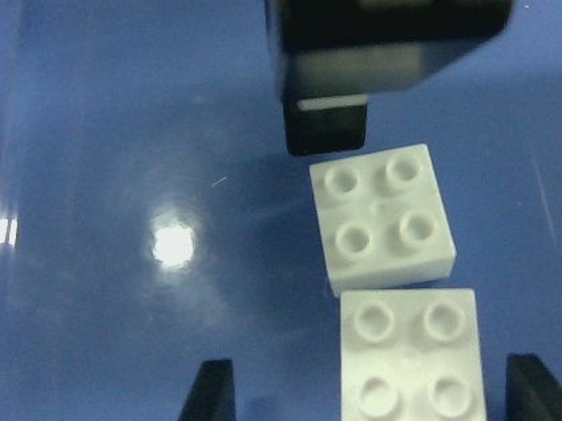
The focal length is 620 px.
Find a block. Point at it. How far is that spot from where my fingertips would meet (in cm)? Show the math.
Where the fingertips would meet: pixel (368, 385), depth ~ 16.0 cm
Block: pixel (409, 341), depth ~ 14.3 cm
Forward = object depth - fingertip depth = 14.3 - 16.0 = -1.7 cm
Right of the fingertips ~ 0.8 cm
Down from the fingertips ~ -1.6 cm
Distance = sqrt(forward**2 + right**2 + down**2) = sqrt((-1.7)**2 + 0.8**2 + (-1.6)**2) = 2.5 cm
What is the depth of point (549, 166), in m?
0.180
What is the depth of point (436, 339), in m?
0.141
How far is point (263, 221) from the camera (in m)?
0.182
